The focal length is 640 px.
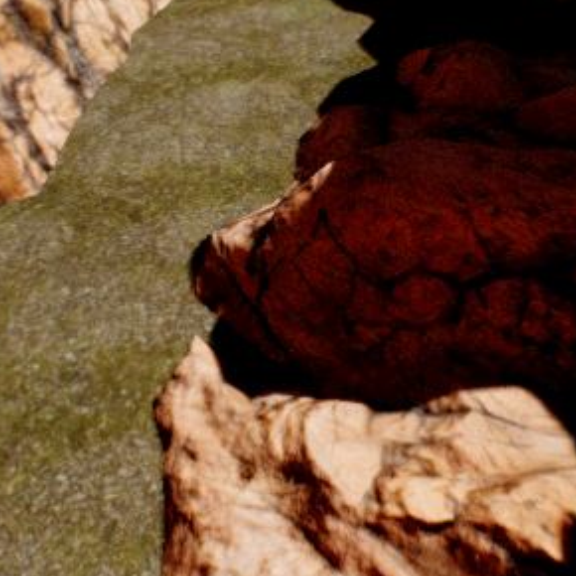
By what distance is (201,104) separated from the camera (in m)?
10.2

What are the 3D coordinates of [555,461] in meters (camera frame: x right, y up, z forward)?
(2.29, -1.42, 5.60)

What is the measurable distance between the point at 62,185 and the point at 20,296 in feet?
6.59

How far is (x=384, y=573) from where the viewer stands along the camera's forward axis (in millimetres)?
5145

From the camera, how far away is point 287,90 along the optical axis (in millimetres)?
10307

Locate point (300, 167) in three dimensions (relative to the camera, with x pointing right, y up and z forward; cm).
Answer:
(20, 176, 888)

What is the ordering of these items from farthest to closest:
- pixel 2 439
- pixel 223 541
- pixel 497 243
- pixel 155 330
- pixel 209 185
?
pixel 209 185
pixel 155 330
pixel 2 439
pixel 497 243
pixel 223 541

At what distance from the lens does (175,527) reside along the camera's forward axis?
19.4 ft

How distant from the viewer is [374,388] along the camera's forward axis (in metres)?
6.57

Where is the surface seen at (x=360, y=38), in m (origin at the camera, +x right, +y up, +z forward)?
(1.36, 4.68, 11.16)

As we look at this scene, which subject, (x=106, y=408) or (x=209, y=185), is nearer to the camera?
(x=106, y=408)

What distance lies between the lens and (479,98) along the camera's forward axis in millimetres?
8482

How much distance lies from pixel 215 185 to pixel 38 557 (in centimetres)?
473

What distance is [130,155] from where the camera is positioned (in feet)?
30.9

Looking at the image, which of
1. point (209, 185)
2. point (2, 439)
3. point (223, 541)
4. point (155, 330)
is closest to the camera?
point (223, 541)

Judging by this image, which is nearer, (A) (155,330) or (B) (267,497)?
(B) (267,497)

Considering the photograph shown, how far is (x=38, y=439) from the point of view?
261 inches

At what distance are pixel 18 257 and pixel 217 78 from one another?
4566 millimetres

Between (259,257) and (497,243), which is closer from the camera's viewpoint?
(497,243)

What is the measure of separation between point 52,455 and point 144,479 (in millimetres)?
948

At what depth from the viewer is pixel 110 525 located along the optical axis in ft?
19.8

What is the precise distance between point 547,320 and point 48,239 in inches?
241

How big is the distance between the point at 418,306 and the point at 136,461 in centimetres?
308
